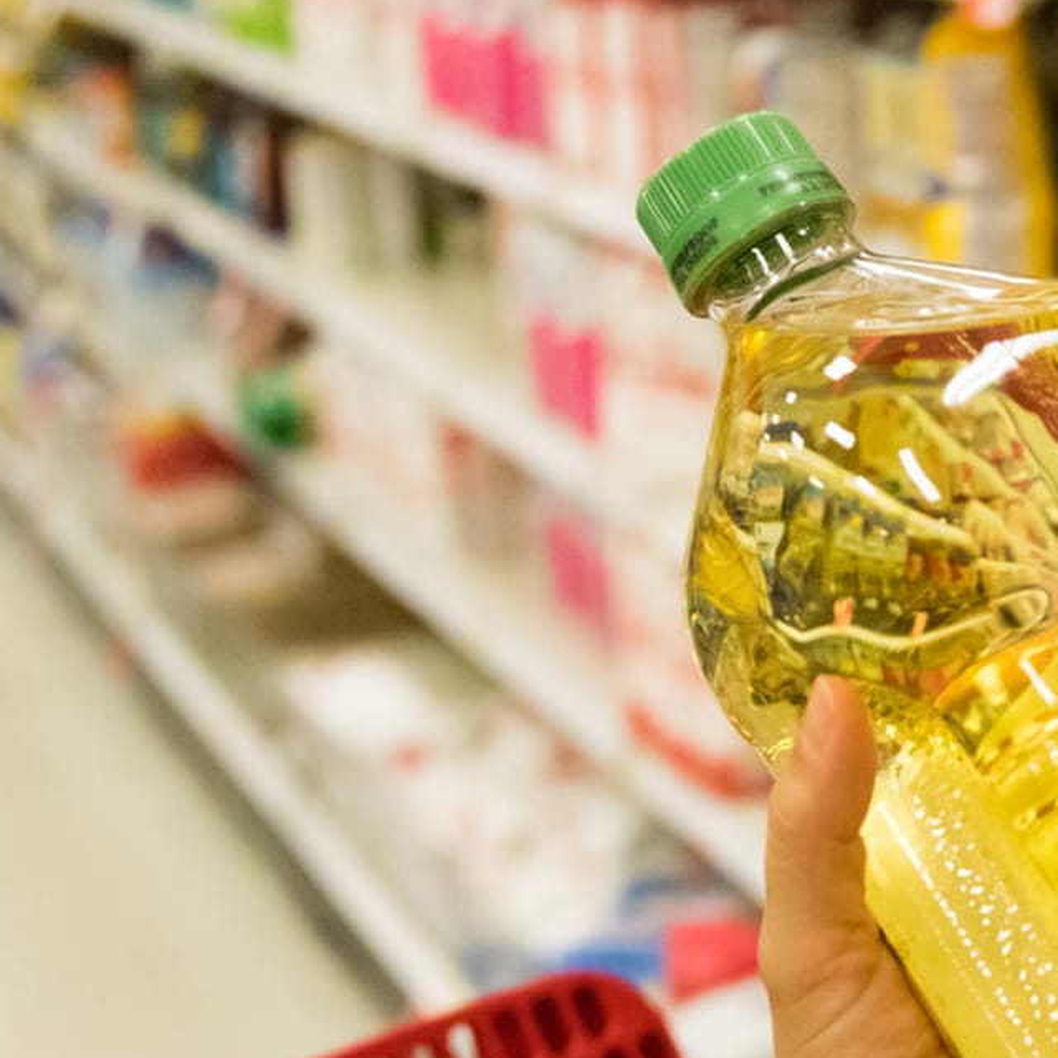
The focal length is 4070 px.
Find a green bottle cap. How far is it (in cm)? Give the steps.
Location: (733, 199)
Edge pixels: (655, 252), (807, 142)
Size in pixels = √((807 − 655)² + (252 − 142)²) = 188 px
True size ≈ 4.4 cm
Depth = focal length × true size / size in pixels = 4070 × 4.4 / 188 = 95.3 cm
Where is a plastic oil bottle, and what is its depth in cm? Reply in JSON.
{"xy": [1040, 701], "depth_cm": 97.2}
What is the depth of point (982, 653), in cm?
98.8
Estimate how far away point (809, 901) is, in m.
0.924
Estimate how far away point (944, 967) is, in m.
0.940
